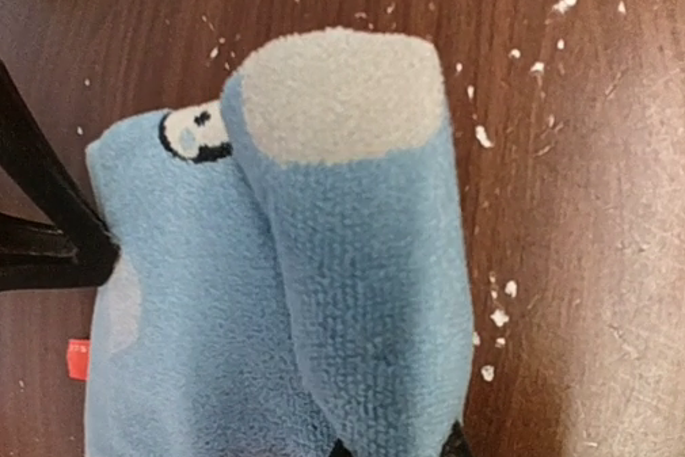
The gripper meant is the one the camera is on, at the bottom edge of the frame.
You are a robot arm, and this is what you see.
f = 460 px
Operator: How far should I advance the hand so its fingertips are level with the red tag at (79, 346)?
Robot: 4.4 centimeters
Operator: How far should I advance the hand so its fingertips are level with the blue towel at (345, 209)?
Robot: 1.5 centimeters
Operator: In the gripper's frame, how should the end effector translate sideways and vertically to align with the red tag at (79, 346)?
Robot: left by 12.7 centimeters, down by 2.4 centimeters
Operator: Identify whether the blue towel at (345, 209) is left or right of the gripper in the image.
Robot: left
